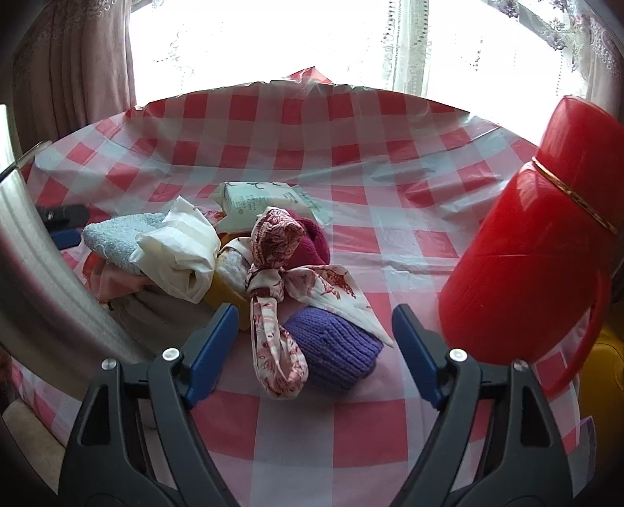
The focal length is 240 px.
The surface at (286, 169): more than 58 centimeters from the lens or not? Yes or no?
no
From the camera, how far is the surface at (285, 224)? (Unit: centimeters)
14 centimeters
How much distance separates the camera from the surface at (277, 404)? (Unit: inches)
6 inches
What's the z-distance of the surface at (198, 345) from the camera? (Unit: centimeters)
7 centimeters
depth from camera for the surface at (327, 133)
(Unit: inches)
17 inches
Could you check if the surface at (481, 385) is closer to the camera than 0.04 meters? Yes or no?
no
